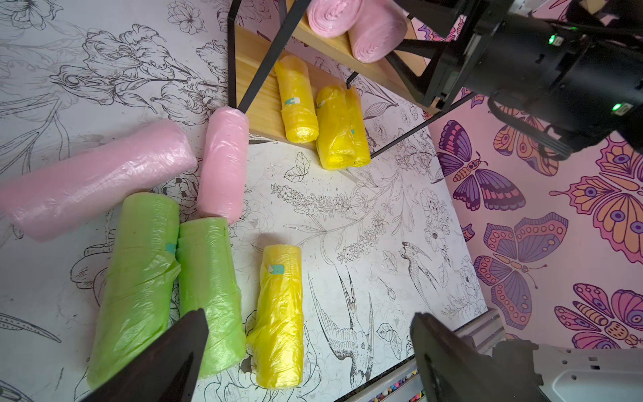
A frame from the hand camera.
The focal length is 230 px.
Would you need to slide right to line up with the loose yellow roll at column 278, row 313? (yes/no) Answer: No.
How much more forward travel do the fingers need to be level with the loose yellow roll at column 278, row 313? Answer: About 11 centimeters.
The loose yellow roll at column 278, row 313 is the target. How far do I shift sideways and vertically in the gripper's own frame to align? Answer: 4 centimeters left; 13 centimeters down.
